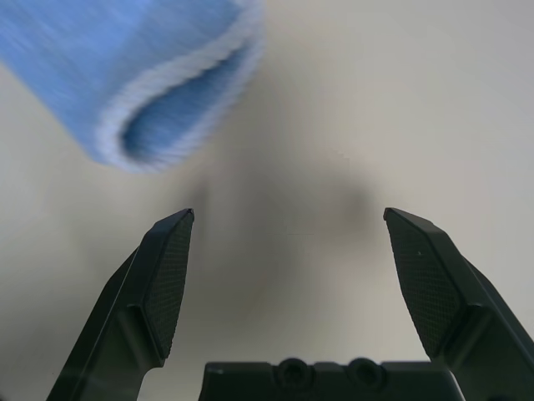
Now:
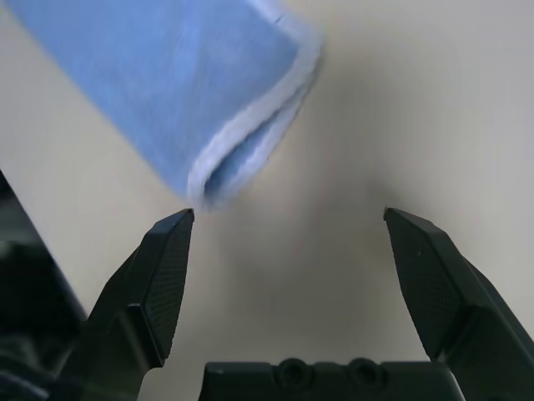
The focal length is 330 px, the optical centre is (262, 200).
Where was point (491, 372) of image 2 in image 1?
on the gripper
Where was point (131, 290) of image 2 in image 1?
on the gripper
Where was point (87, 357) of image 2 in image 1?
on the gripper
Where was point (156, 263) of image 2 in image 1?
on the gripper
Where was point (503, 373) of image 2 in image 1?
on the gripper
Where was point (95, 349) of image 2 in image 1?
on the gripper
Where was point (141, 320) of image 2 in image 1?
on the gripper
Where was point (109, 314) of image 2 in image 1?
on the gripper
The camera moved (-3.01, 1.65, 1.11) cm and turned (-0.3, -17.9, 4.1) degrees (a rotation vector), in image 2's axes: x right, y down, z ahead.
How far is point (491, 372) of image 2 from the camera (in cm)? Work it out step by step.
In image 1: it moves with the camera, so can't triangulate
Depth by eye ≈ 7.3 cm
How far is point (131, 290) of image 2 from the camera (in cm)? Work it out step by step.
In image 1: it moves with the camera, so can't triangulate
Depth by eye ≈ 8.1 cm
